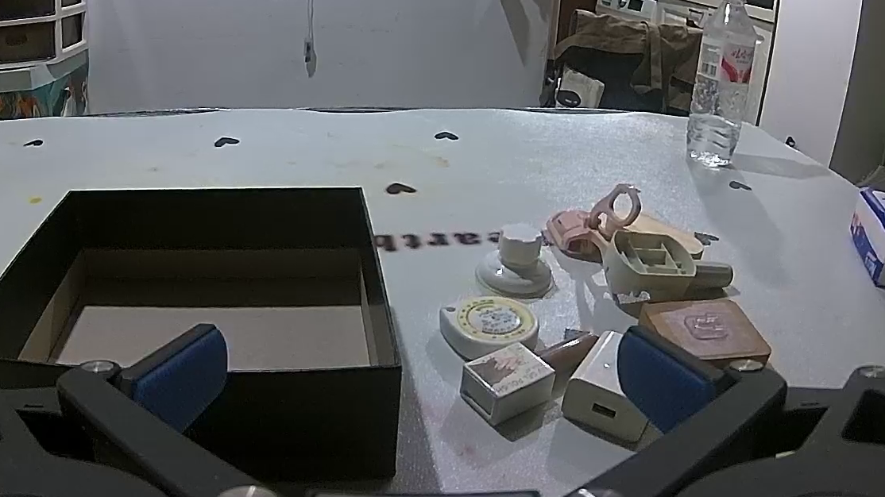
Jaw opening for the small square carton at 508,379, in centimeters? 5 cm.
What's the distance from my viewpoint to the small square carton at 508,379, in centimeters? 28 cm.
